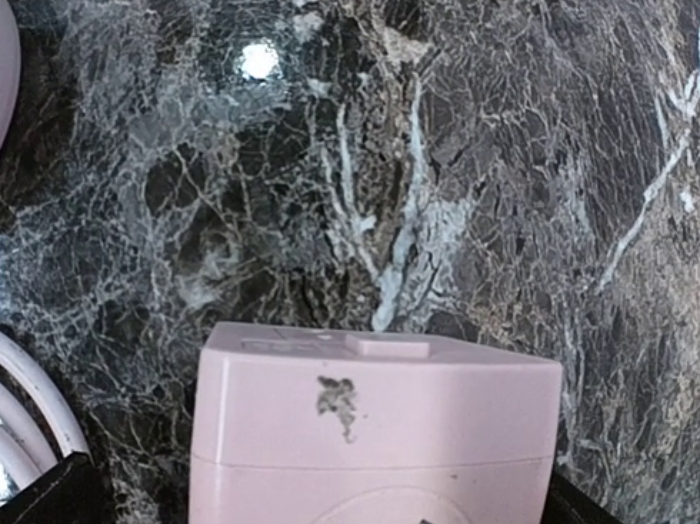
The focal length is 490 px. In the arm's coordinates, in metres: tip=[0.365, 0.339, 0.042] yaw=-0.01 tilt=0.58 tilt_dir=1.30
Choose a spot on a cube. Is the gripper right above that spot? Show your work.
Cube: pixel (375, 447)
Spot straight below the gripper: (305, 489)
Offset right in the picture: about 0.005 m
Offset up in the picture: about 0.020 m
Picture right, in the arm's axes = (cos(yaw), sin(yaw)) = (cos(-0.01), sin(-0.01)) = (1.000, -0.010)
Picture up, in the arm's axes = (-sin(yaw), cos(yaw)) = (0.010, 1.000)
Move = offset right * picture right + offset up * picture up = 0.005 * (1.000, -0.010) + 0.020 * (0.010, 1.000) = (0.005, 0.020) m
Goal = tip + move = (0.365, 0.339) + (0.005, 0.020) = (0.370, 0.359) m
Distance to move = sqrt(0.005^2 + 0.020^2) = 0.021 m
Lined up (within 0.02 m)? 0.021 >= 0.02, so no
